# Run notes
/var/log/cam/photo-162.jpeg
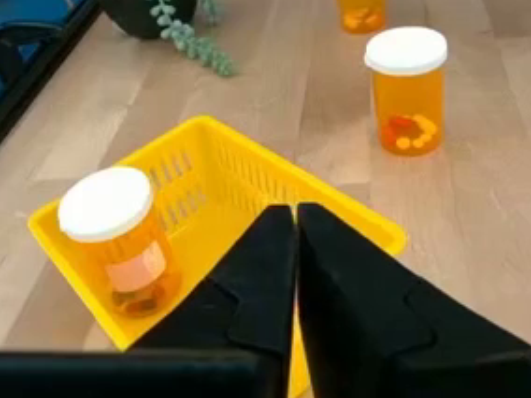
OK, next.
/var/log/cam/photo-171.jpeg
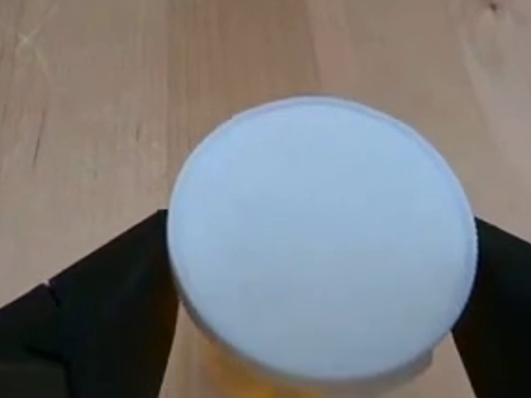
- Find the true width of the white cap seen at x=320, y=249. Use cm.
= 4.4
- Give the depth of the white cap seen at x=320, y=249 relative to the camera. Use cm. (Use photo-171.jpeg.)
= 8.4
